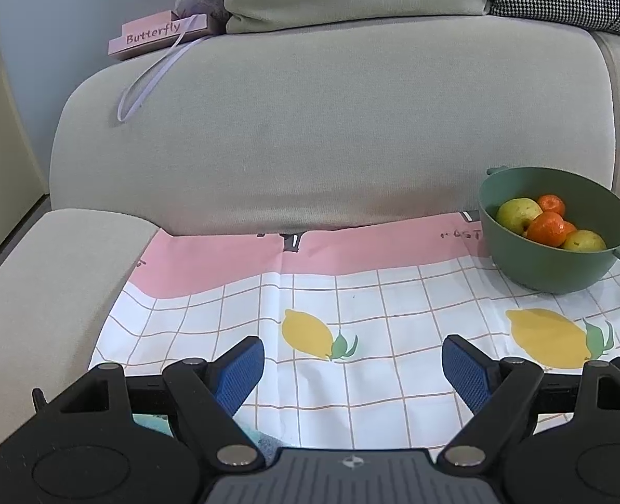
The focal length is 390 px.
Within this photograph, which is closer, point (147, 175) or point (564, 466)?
point (564, 466)

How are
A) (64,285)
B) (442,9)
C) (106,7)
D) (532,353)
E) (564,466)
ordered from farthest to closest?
(106,7)
(442,9)
(64,285)
(532,353)
(564,466)

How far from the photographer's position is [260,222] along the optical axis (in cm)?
54.7

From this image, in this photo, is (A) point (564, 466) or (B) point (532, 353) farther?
(B) point (532, 353)

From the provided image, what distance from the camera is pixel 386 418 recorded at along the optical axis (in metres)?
0.30

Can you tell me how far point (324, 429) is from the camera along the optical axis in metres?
0.30

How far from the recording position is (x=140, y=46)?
0.53 meters

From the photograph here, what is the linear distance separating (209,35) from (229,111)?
0.16 m

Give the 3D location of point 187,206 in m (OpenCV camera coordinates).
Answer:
(-0.182, -0.067, 0.550)

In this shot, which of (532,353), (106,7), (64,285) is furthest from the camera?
(106,7)

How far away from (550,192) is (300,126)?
1.135ft

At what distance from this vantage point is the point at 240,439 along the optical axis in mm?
67

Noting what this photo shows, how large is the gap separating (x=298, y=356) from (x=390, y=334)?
0.09 meters

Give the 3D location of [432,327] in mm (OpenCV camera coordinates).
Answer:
(119, 75, 362)

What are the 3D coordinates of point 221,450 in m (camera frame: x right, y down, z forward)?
(-0.017, 0.036, 0.063)

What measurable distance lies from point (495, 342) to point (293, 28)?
0.49 meters

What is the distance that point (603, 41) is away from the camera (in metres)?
0.44

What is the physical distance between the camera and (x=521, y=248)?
334 mm

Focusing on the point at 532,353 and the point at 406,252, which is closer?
the point at 532,353

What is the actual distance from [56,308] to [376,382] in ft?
1.23

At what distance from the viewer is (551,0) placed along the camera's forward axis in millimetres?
427

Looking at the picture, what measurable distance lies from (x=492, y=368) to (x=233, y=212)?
0.48m

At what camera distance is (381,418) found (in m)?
0.30
